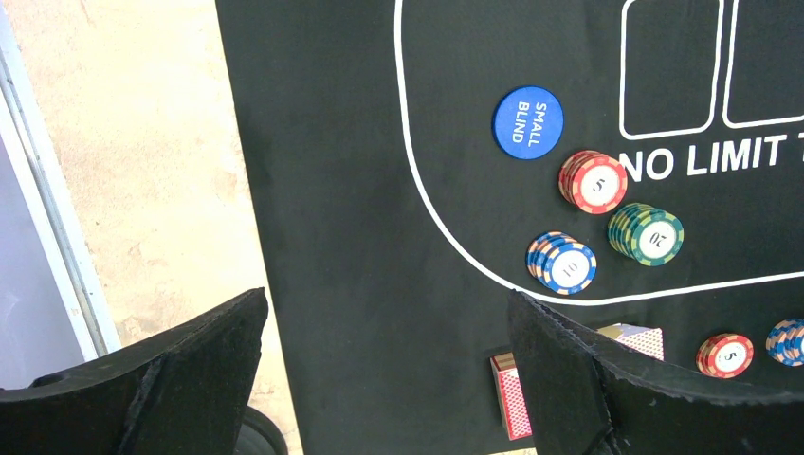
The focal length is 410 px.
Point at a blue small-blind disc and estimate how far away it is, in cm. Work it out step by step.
Position in the image: (528, 116)
Endpoints: (528, 86), (528, 158)
Span in pixels = 158 - 86 = 72 px
True span: about 4.8 cm
Distance from the camera = focal length * true span / span in pixels = 410 * 4.8 / 72 = 27.3 cm
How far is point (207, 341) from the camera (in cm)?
10.1
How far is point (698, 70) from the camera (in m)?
0.282
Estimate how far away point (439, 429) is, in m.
0.337
